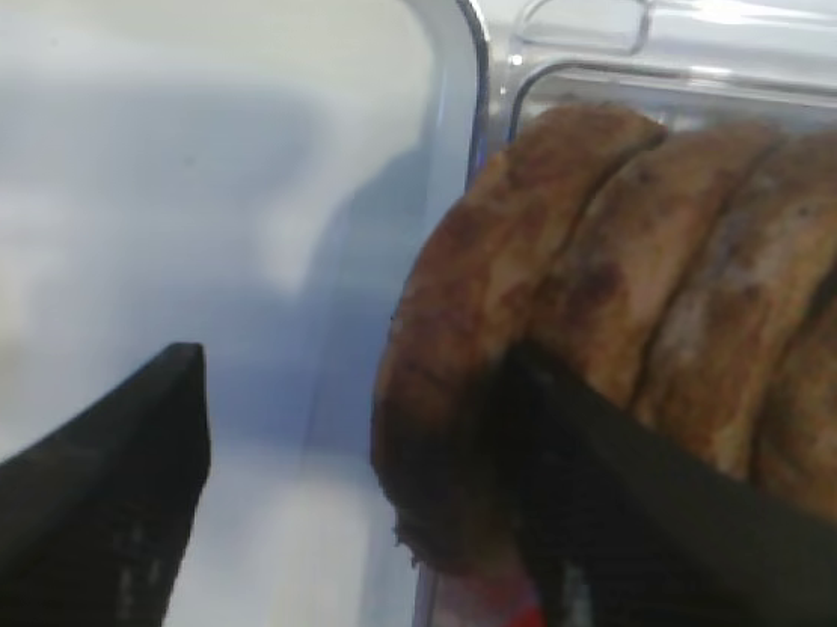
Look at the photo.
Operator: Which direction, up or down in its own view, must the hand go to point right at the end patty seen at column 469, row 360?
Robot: up
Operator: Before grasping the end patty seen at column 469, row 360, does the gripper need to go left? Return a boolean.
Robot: false
